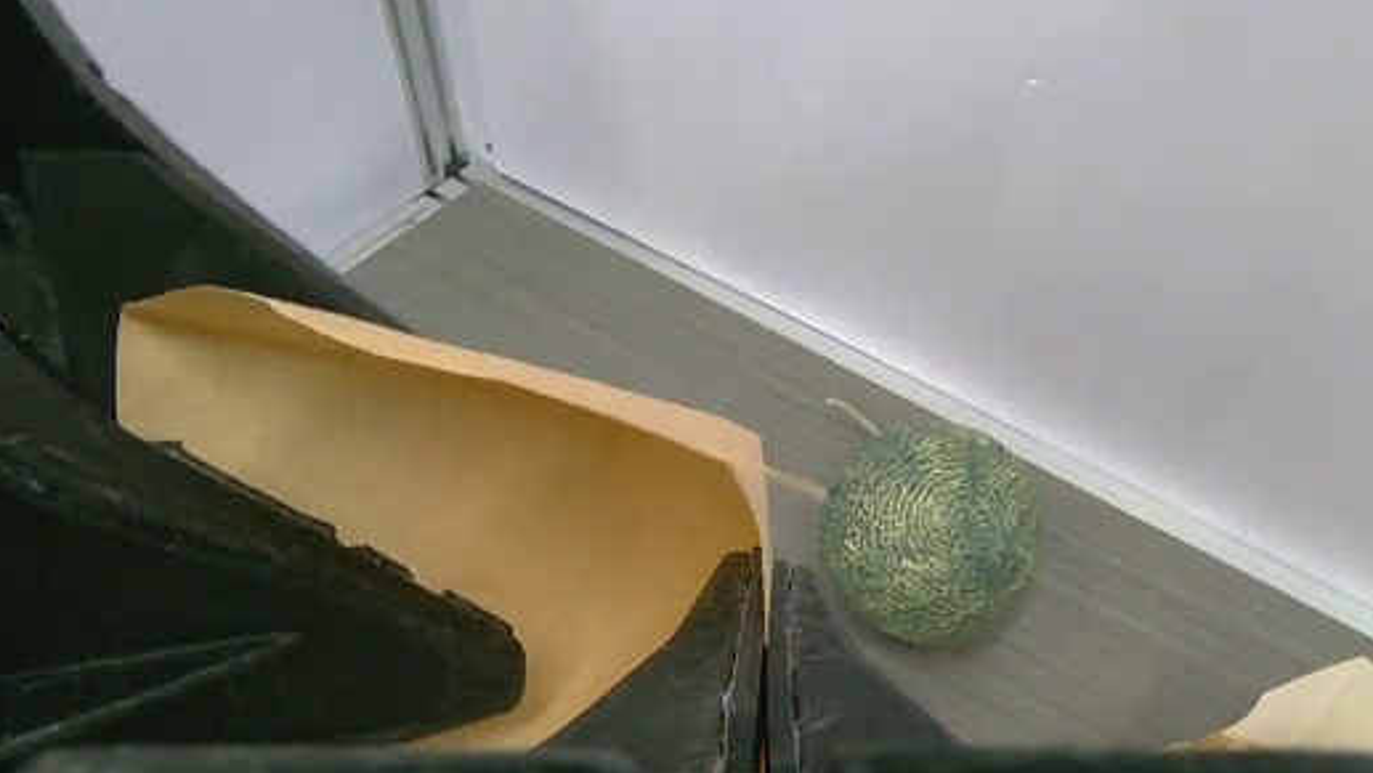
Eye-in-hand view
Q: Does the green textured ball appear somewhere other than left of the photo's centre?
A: yes
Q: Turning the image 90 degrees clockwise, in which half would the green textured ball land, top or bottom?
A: bottom
